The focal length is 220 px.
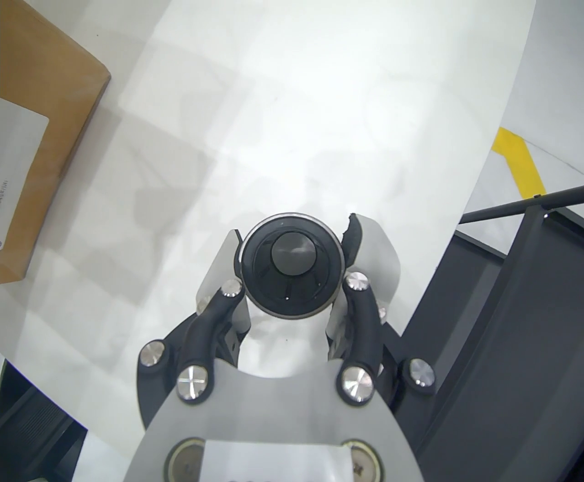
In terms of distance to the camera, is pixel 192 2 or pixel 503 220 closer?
pixel 192 2

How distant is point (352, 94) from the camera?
0.540 ft

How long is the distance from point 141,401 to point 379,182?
0.587 feet

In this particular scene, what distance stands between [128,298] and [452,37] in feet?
1.163

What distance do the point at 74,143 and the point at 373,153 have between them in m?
0.275

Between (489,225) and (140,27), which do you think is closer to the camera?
(140,27)

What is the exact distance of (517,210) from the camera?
1.272 feet

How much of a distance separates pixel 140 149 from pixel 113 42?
0.393 ft

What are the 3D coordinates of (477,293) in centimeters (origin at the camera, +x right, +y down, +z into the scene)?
(60.4, 17.5, 69.5)

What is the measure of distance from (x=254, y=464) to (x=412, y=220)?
0.168 m

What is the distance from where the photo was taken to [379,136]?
0.538 ft

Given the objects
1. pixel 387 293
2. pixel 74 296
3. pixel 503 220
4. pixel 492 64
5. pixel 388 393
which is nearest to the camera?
pixel 388 393

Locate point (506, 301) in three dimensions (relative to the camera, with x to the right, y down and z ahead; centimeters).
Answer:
(35.5, 10.1, 34.5)

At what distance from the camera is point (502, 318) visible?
34.5cm

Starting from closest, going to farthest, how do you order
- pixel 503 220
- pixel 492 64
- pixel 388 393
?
pixel 388 393 < pixel 492 64 < pixel 503 220

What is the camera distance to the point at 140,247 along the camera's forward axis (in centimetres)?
18.7

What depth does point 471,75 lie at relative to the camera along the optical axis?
0.155 metres

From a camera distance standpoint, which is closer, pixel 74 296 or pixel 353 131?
pixel 353 131

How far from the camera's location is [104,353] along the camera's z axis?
0.639 ft

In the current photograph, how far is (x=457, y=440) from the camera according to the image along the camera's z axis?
1.130 ft

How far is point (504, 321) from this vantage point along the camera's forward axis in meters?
0.345

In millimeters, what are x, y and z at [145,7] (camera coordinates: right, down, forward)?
(-142, -227, 177)

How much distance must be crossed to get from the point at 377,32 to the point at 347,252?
0.187 meters
